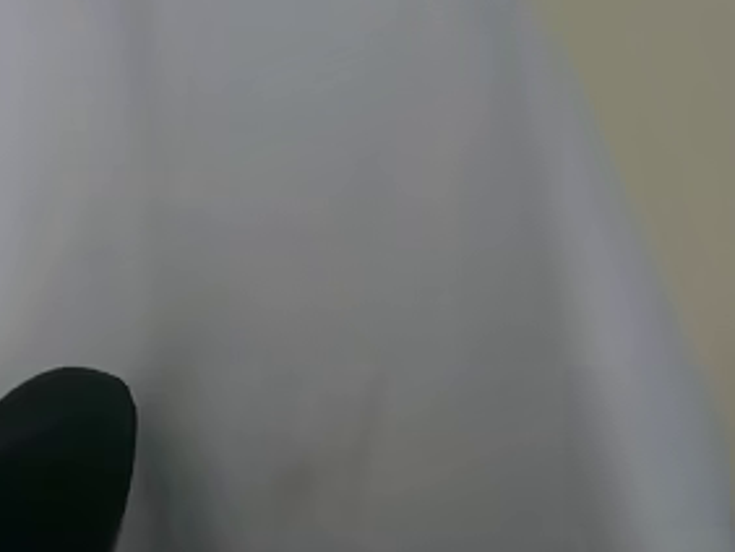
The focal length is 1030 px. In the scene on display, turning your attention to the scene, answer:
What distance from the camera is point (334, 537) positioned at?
0.290 ft

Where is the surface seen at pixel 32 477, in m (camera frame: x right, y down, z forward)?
(-0.026, 0.016, 0.080)

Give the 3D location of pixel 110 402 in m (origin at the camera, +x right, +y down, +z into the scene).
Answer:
(-0.022, 0.011, 0.089)

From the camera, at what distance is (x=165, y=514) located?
0.309 feet

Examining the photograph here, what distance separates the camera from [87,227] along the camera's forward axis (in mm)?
110

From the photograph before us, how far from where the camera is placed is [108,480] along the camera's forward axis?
0.285 feet

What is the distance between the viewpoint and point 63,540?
0.081 metres

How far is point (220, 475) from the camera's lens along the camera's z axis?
94 mm

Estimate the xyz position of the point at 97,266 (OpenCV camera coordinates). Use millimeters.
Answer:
(-28, -1, 108)

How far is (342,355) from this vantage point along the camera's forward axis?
0.097m

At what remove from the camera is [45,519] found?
0.079 meters

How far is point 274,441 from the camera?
0.094 metres
